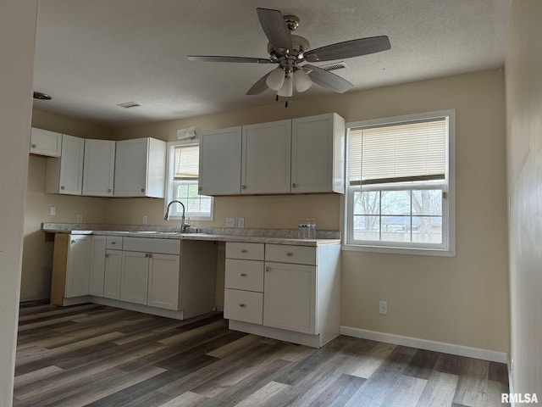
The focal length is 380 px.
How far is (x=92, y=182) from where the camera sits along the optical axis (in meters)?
5.20

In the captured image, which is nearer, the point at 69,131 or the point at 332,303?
the point at 332,303

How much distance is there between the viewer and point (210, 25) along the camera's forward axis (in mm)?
2656

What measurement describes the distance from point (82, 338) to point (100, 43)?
2.49 metres

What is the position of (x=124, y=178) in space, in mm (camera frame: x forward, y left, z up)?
(5184, 1989, 338)

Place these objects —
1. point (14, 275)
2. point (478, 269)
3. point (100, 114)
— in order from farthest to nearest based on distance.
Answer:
point (100, 114)
point (478, 269)
point (14, 275)

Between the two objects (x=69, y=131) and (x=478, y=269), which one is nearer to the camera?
(x=478, y=269)

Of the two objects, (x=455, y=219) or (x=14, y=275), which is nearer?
(x=14, y=275)

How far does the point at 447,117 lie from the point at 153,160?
3.54m

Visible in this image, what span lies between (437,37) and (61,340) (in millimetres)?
3852

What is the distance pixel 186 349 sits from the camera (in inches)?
123

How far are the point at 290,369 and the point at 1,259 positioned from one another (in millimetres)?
2213

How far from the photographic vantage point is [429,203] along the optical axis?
3.44 metres

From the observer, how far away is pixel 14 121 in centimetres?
109

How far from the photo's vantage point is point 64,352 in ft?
9.89

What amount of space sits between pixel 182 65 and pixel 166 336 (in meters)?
2.43

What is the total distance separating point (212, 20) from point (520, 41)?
1818 millimetres

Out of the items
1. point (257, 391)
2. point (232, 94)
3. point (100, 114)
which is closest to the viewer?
point (257, 391)

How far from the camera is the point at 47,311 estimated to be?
4.33 meters

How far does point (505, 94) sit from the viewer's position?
3.07m

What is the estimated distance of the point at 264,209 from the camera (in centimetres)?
434

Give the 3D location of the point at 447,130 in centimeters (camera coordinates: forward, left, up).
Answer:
(337, -156, 65)

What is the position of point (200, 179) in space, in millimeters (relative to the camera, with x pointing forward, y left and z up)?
(4453, 822, 281)
